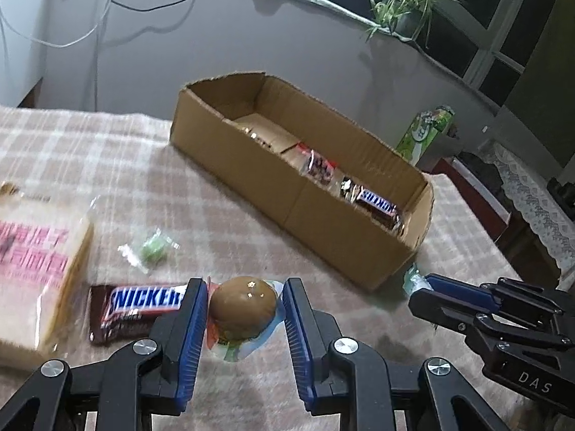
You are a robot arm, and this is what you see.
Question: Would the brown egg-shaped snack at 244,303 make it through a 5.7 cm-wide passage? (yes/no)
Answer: yes

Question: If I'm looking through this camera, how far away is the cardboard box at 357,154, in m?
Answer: 0.372 m

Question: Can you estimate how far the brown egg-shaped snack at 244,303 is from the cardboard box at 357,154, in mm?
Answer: 312 mm

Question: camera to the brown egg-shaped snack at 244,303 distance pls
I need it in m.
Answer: 0.114 m

